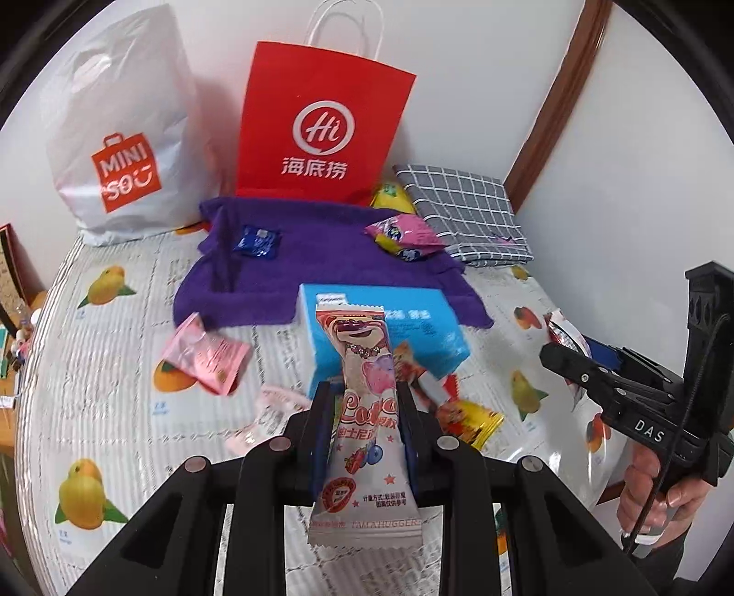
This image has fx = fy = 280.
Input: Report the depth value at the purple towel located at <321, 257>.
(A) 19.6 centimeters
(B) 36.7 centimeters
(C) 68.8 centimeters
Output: (B)
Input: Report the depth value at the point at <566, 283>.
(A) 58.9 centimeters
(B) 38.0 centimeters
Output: (A)
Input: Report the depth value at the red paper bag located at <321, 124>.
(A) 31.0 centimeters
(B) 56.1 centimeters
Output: (A)
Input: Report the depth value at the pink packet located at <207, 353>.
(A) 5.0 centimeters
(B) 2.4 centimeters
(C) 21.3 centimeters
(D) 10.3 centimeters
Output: (C)
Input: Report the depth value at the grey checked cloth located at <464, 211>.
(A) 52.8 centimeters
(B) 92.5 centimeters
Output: (A)
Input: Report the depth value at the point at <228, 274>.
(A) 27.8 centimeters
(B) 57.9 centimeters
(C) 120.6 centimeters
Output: (A)
